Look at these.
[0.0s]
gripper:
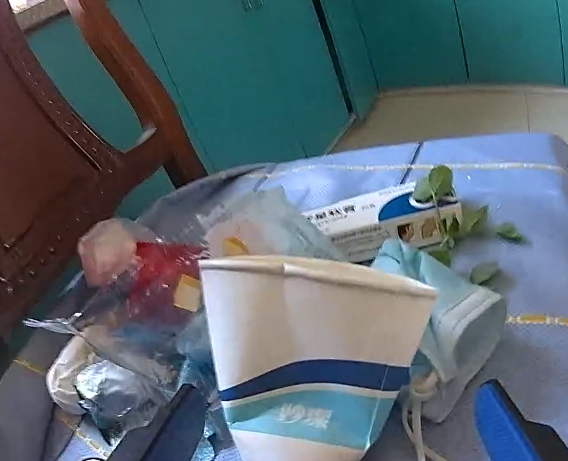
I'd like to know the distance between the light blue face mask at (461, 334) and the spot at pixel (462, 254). Roughly 10.1 centimetres
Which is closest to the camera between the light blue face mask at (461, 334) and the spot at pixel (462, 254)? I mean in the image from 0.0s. The light blue face mask at (461, 334)
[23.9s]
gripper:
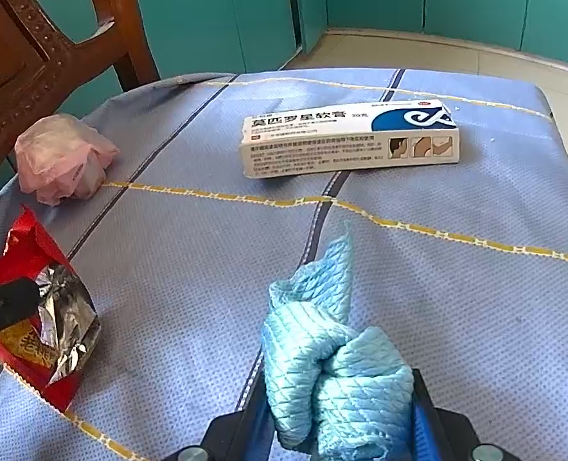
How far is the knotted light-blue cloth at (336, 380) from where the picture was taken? Roughly 9.6 centimetres
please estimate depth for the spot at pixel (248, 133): Roughly 23.7 centimetres
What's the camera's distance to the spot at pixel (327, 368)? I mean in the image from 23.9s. Roughly 10.0 centimetres
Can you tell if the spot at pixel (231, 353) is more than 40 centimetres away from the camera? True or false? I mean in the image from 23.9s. False
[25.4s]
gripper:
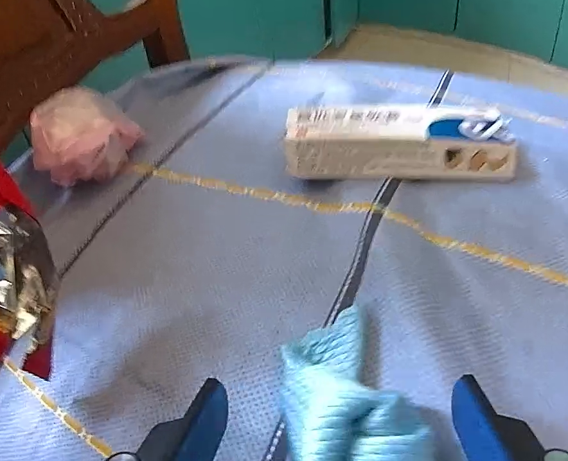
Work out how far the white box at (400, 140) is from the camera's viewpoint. Roughly 20.2 centimetres
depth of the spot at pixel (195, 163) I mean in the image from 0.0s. Roughly 47.1 centimetres
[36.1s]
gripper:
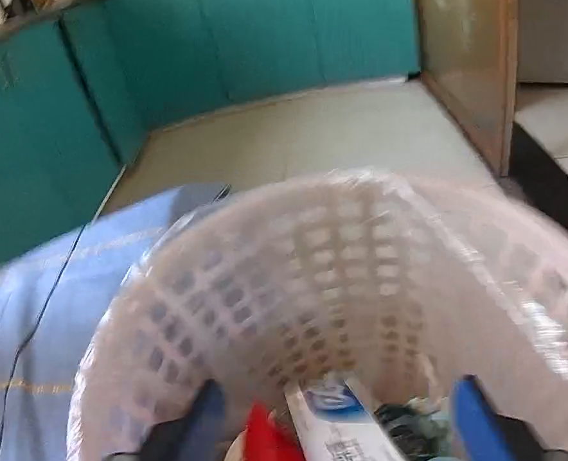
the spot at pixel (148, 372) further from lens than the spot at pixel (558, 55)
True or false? False
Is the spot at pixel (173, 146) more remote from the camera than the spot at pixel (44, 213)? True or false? True
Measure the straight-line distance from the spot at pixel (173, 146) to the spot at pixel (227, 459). Roughly 156.9 centimetres
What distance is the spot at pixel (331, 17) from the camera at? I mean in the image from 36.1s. Roughly 145.4 centimetres
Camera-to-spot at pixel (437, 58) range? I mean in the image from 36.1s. Roughly 133.7 centimetres
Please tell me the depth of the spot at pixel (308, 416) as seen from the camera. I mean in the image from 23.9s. Roughly 9.5 centimetres
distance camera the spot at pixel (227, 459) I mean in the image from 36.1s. Roughly 22.9 centimetres
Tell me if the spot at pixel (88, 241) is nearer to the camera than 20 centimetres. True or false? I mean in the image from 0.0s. False
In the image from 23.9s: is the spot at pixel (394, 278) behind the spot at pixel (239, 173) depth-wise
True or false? False
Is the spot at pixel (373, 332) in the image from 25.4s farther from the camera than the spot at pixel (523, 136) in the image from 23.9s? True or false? False
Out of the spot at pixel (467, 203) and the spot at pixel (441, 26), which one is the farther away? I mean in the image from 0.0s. The spot at pixel (441, 26)
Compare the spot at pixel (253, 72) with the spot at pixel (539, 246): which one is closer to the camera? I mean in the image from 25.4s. The spot at pixel (539, 246)
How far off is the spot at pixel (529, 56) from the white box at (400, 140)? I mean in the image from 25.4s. Roughly 159.3 centimetres
